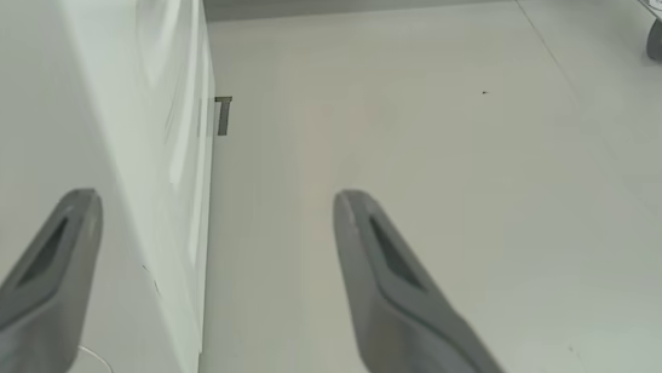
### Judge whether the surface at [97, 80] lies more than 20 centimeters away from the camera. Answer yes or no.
Yes

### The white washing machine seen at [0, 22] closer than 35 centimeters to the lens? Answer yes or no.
Yes

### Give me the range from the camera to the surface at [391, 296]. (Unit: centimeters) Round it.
9 centimeters

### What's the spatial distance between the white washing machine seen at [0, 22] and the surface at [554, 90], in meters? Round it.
0.70 meters

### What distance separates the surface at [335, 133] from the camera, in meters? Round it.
0.74 meters

